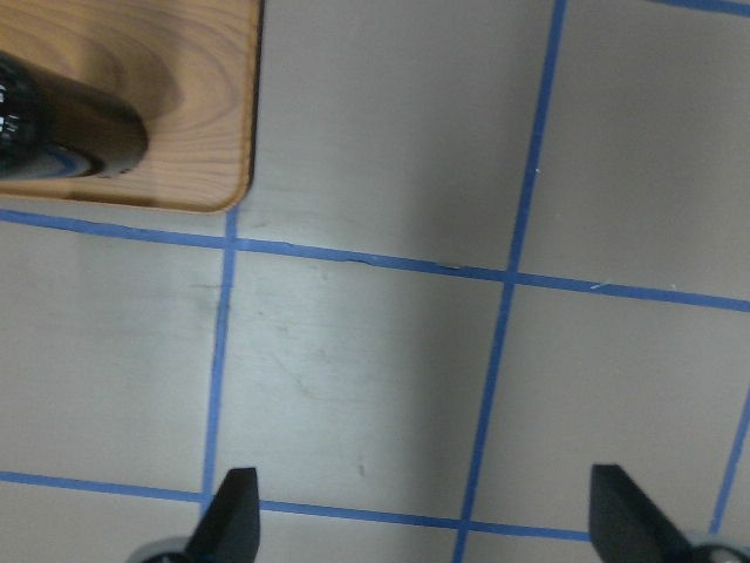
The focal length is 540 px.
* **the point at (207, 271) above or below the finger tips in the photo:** Above.
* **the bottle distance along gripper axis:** 169 mm.
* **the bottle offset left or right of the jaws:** 196 mm left.
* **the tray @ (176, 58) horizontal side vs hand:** Left.
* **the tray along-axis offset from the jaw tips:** 291 mm.
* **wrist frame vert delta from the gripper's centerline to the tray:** 206 mm up.
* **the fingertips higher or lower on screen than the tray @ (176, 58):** Lower.
